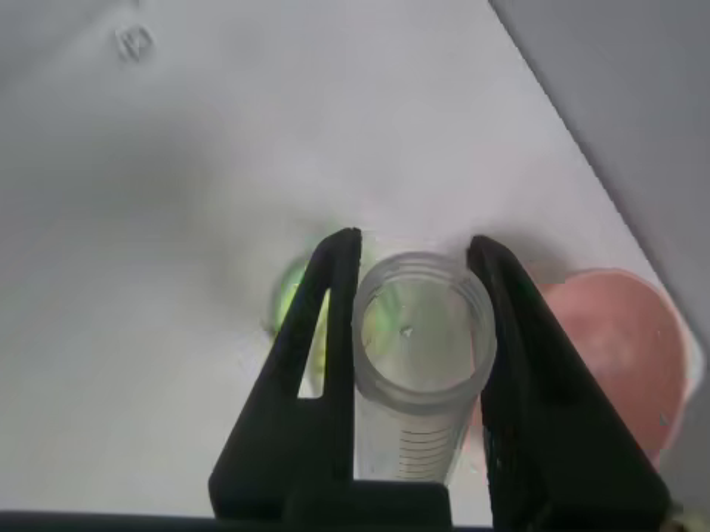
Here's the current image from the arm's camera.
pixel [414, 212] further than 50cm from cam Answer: No
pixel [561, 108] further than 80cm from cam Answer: No
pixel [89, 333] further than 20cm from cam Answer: Yes
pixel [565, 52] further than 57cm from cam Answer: No
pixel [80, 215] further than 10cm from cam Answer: Yes
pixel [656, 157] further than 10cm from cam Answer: Yes
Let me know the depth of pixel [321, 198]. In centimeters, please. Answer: 28.8
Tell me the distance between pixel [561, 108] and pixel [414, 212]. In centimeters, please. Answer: 13.4
